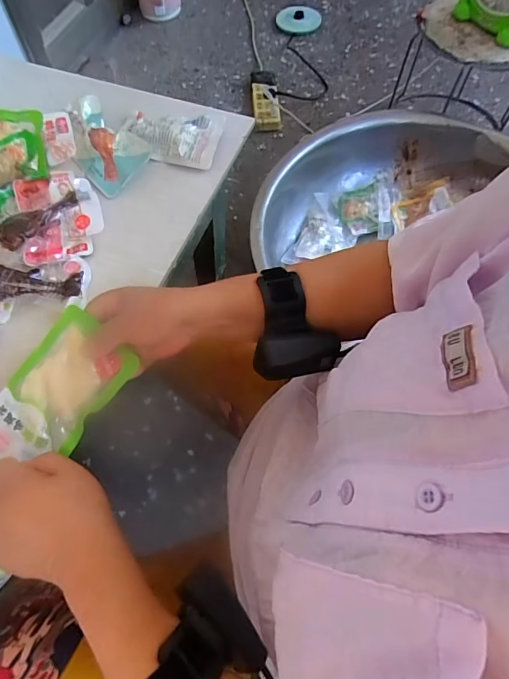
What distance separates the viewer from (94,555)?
0.892ft

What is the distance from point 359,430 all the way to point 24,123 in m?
0.528

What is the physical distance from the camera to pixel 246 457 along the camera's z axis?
0.422 meters

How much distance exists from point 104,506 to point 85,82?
63.8 cm

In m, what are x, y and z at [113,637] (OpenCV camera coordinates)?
(-0.085, 0.177, 0.253)

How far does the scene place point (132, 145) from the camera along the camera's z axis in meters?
0.498

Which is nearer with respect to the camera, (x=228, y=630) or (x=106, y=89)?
(x=228, y=630)

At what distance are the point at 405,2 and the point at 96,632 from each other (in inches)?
76.09

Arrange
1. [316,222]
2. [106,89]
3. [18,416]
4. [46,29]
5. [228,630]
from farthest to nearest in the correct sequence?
[46,29]
[316,222]
[106,89]
[18,416]
[228,630]

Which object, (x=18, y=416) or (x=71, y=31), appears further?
(x=71, y=31)

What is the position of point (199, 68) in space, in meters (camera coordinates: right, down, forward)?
(-0.187, -0.902, 1.346)

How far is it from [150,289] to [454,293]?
8.95 inches

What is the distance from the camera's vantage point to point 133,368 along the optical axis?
35.8cm

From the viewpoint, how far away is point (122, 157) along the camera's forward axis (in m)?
0.504

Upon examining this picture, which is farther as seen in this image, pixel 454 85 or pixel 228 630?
pixel 454 85

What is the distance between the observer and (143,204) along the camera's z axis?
0.489 meters

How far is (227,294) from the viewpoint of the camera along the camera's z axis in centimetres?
34.8

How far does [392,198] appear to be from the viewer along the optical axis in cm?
100.2

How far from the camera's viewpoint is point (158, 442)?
32.88 inches

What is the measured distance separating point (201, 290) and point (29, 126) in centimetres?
35.3

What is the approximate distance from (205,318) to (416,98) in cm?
124.9

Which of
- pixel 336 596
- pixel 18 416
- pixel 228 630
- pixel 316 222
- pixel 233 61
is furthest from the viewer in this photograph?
pixel 233 61

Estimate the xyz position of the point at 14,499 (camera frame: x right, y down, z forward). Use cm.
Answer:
(-16.5, 10.9, 28.0)
